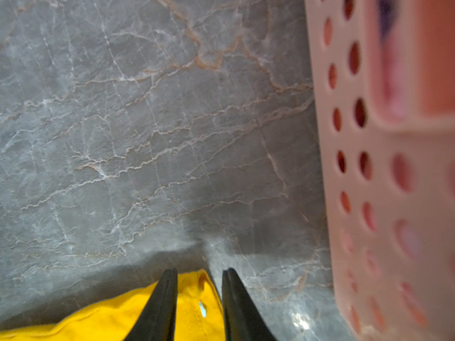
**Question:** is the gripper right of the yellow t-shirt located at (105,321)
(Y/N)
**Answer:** Y

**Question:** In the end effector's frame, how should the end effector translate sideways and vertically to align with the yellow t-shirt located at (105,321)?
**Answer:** 0.061 meters left, 0.048 meters down

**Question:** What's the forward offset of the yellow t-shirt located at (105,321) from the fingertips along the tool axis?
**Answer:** 0.006 meters

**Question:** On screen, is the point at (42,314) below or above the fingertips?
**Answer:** below

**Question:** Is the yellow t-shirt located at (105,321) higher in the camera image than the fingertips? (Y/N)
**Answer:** N

